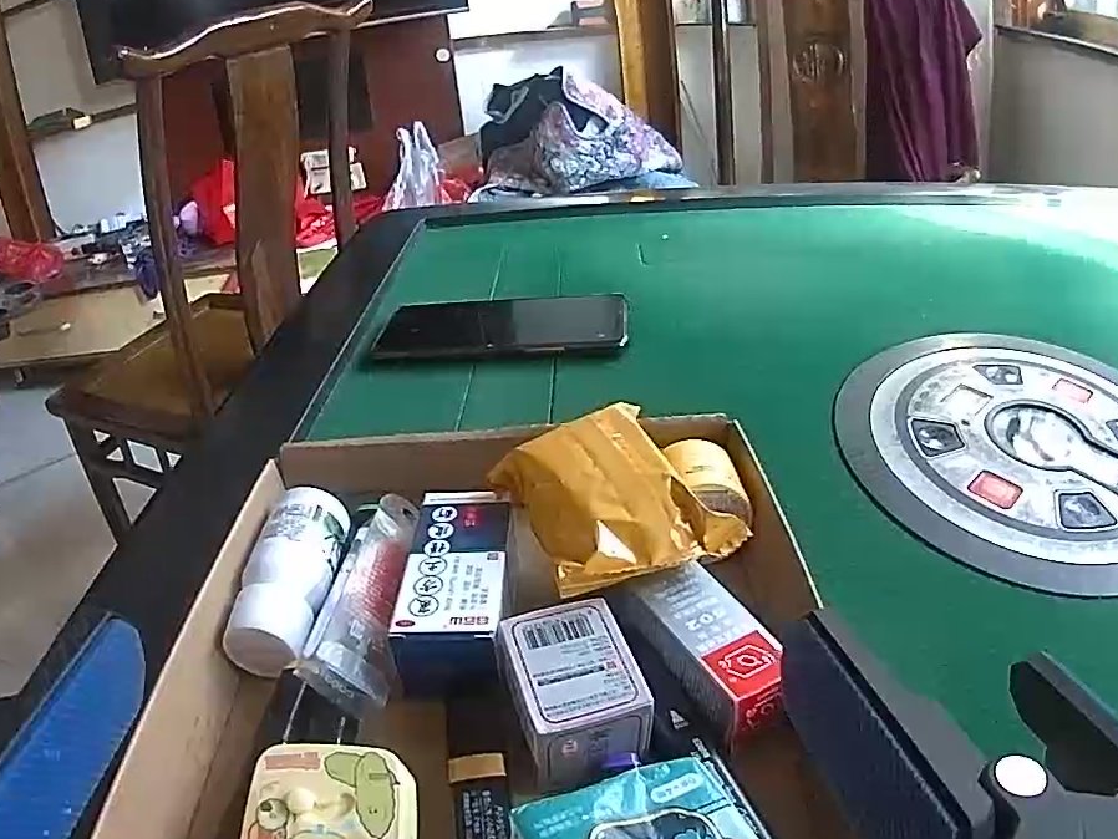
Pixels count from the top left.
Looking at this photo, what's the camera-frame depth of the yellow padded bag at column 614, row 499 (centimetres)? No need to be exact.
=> 24 cm
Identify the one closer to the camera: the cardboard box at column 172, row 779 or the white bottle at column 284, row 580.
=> the cardboard box
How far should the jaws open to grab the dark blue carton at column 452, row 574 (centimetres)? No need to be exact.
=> 3 cm
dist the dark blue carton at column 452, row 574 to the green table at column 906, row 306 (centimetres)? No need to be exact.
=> 38 cm
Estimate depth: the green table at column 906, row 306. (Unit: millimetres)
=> 446 mm
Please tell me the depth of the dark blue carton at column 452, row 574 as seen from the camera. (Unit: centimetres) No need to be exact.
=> 24 cm
